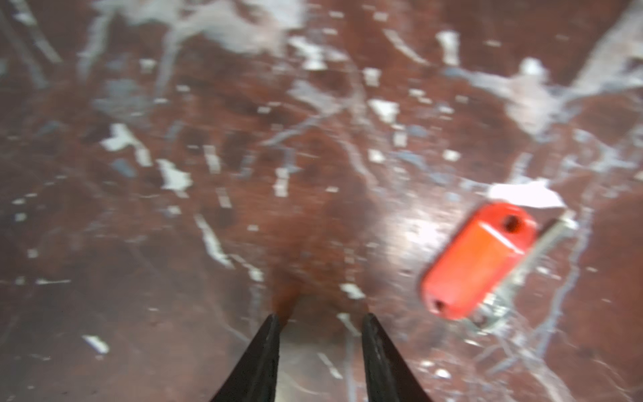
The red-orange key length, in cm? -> 5
